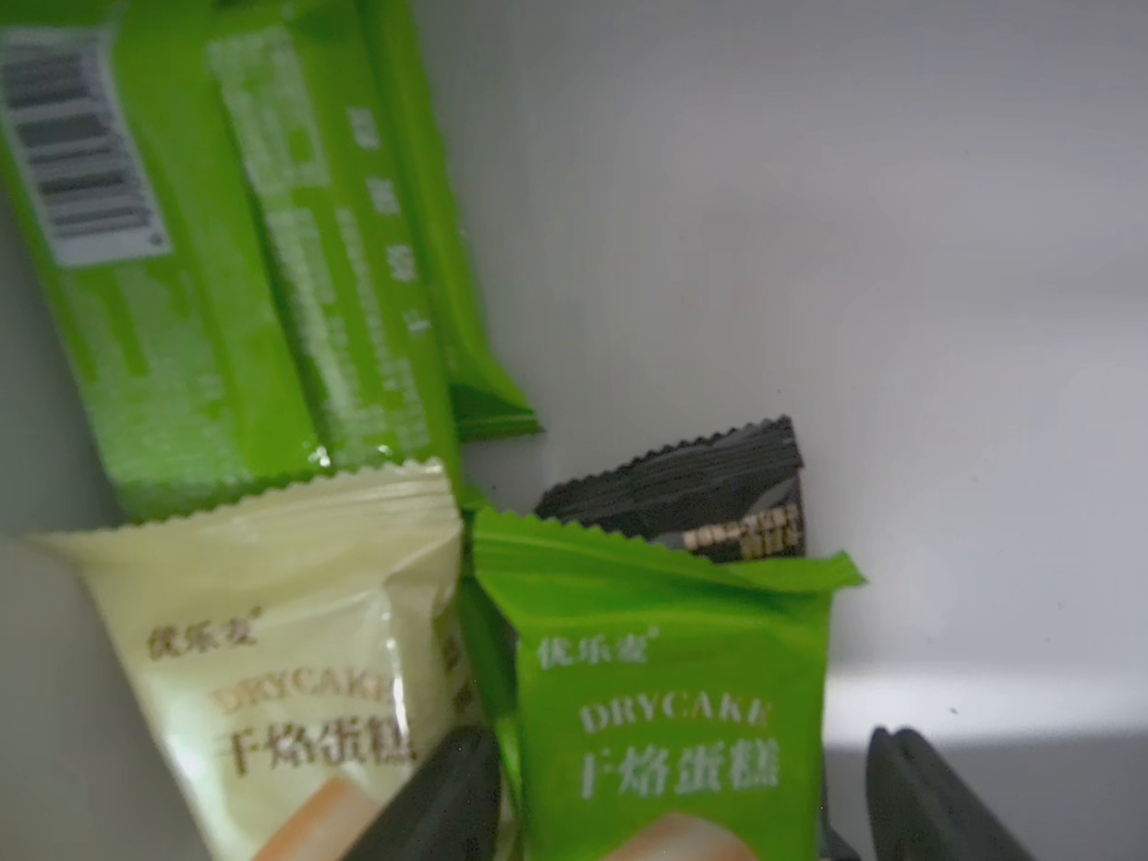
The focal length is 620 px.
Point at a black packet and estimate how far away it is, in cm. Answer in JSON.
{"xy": [708, 494], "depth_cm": 10.0}
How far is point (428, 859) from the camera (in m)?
0.07
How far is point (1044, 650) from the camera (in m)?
0.11
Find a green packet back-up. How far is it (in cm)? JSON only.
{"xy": [665, 660], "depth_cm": 8.0}
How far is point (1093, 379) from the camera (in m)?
0.10
